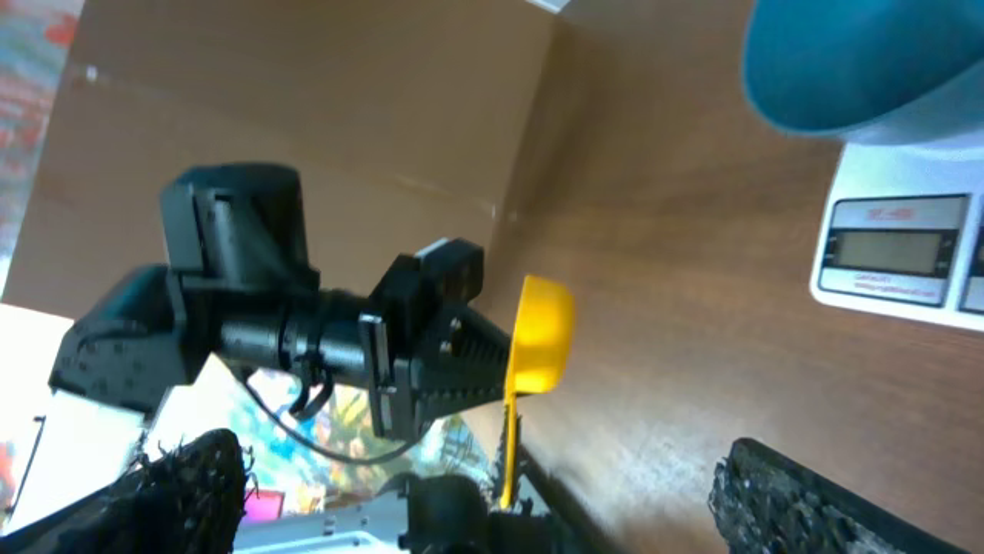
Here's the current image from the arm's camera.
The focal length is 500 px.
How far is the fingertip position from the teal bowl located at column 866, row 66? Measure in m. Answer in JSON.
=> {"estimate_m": 0.325}
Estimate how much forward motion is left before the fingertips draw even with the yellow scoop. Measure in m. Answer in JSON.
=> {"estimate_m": 0.149}
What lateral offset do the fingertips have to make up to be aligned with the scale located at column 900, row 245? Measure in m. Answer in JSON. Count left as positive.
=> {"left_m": -0.217}
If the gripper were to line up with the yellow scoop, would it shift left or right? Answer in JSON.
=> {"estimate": "right"}
